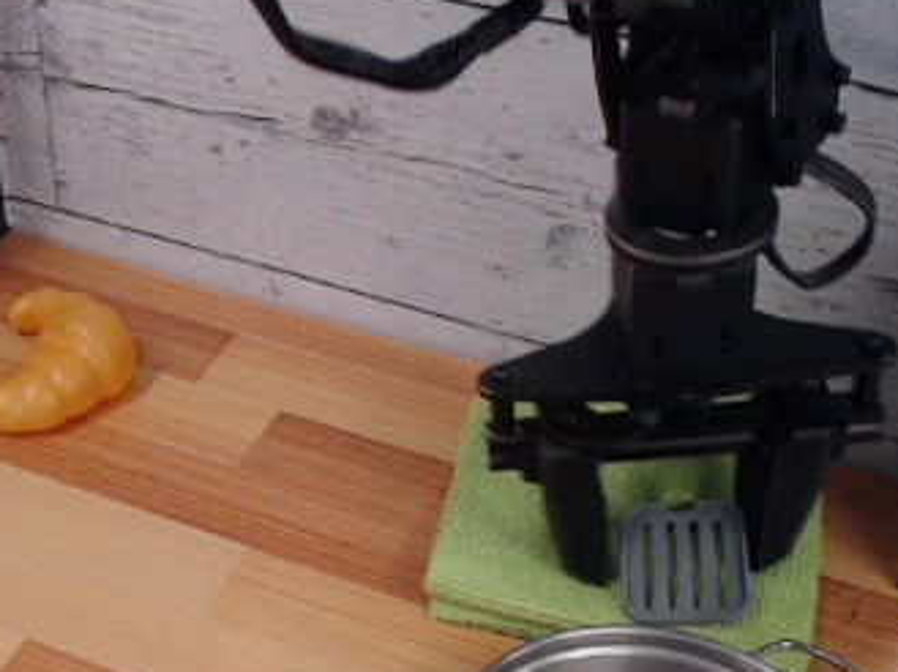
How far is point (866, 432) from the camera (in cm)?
43.3
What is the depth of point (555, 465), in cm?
43.4
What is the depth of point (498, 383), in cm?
43.1
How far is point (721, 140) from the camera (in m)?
0.366
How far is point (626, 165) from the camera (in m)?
0.384
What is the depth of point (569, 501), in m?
0.443
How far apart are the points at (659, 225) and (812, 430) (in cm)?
7.3
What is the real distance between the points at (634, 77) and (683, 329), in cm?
6.3
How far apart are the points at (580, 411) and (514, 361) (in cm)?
2.1
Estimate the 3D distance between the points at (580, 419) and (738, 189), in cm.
8.0
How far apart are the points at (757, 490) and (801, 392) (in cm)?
4.4
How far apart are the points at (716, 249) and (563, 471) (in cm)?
7.5
